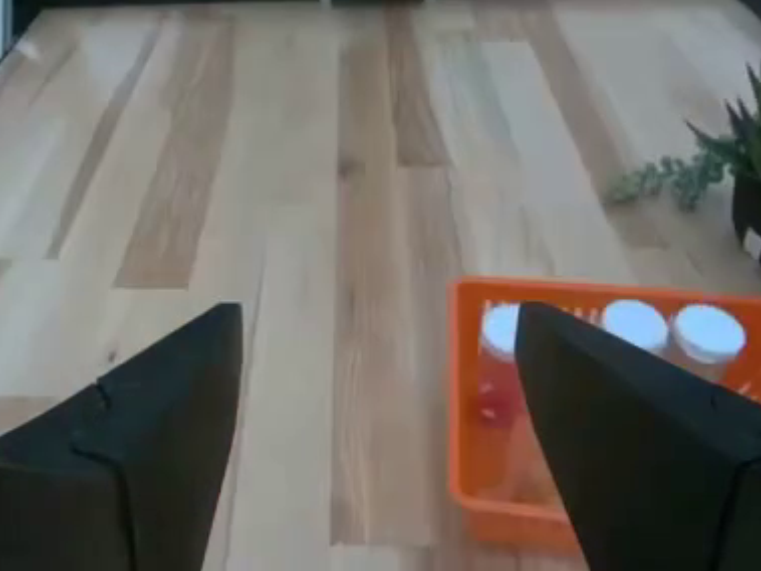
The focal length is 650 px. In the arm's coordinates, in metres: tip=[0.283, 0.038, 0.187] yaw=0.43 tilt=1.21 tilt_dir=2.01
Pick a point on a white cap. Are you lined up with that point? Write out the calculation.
White cap: at (707, 328)
Going straight down, the gripper lands: below the picture
Offset right in the picture ≈ 0.152 m
Offset up in the picture ≈ 0.105 m
Picture right, in the arm's axes = (cos(yaw), sin(yaw)) = (cos(0.43), sin(0.43)) = (0.909, 0.417)
Picture up, in the arm's axes = (-sin(yaw), cos(yaw)) = (-0.417, 0.909)
Move = offset right × picture right + offset up × picture up = 0.152 × (0.909, 0.417) + 0.105 × (-0.417, 0.909) = (0.094, 0.159) m
Target = tip + move = (0.283, 0.038) + (0.094, 0.159) = (0.377, 0.197) m
Distance to move = √(0.094² + 0.159²) = 0.185 m
Lined up (within 0.02 m)? 0.185 ≥ 0.02, so no
